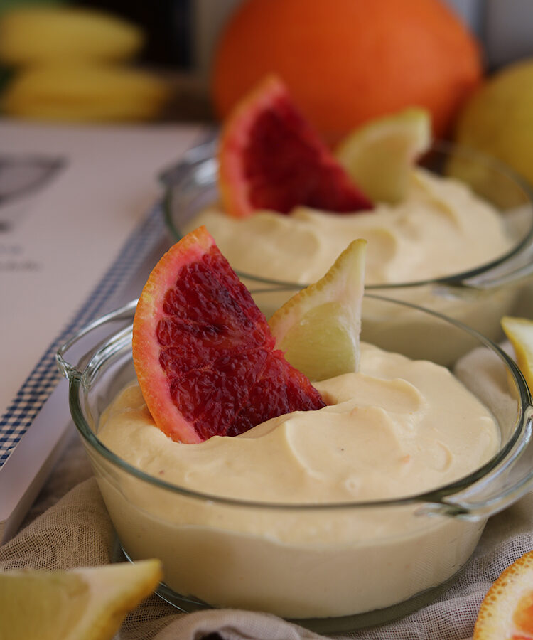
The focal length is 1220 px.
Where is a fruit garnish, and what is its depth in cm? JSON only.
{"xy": [210, 348], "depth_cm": 33.6}
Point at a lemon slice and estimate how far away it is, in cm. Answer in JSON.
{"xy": [325, 318], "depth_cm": 34.4}
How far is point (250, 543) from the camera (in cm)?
29.1
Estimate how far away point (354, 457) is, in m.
0.308
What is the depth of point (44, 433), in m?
0.358
